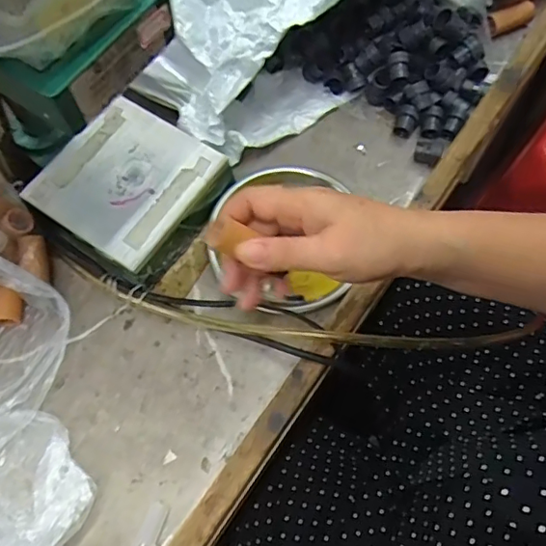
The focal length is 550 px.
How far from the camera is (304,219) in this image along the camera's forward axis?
32.7 cm

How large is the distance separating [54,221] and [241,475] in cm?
24.3

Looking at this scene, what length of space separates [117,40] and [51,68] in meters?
0.038

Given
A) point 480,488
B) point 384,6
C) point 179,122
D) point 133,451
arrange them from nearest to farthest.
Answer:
point 480,488
point 133,451
point 179,122
point 384,6

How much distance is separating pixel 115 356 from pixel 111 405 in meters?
0.039

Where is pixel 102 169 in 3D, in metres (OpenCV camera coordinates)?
(-0.140, -0.085, 0.449)

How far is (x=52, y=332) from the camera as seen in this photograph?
43.1 centimetres

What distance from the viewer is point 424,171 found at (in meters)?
0.489

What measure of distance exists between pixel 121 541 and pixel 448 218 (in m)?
0.310

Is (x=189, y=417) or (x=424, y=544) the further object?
(x=189, y=417)

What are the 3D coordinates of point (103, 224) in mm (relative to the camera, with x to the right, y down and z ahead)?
(-132, -38, 426)

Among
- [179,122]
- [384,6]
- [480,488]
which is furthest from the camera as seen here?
[384,6]

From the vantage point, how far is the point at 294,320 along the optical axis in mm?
405

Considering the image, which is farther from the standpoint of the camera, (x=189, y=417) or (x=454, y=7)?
(x=454, y=7)

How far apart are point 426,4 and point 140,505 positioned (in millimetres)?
489

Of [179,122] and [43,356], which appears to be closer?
[43,356]

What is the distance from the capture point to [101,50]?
0.281m

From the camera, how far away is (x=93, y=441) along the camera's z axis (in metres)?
0.409

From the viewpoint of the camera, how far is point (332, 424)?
1.876 ft

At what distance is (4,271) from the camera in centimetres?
40.5

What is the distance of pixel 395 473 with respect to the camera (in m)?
0.485

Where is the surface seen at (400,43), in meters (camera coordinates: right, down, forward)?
(0.117, -0.209, 0.498)
